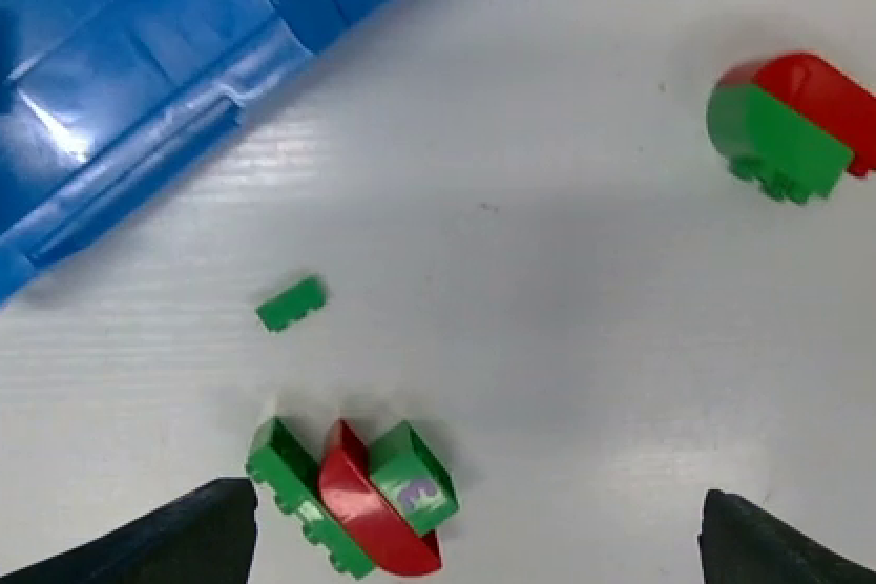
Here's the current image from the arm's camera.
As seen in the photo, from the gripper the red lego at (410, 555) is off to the left.
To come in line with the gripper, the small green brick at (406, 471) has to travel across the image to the right.
